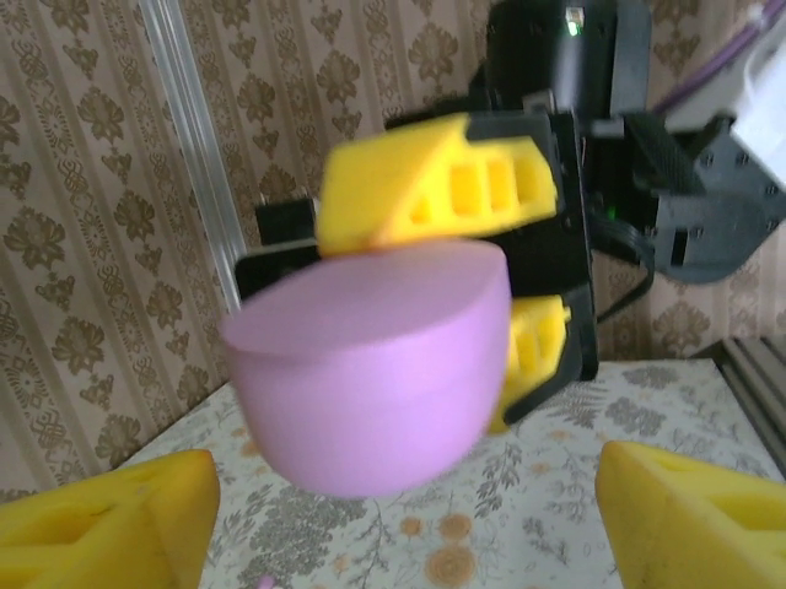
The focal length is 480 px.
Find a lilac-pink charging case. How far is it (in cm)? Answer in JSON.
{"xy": [366, 358], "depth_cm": 5.6}
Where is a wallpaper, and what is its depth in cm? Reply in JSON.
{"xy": [113, 303], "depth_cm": 63.0}
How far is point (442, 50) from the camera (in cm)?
62.5
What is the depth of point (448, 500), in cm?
44.0
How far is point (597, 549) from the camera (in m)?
0.360
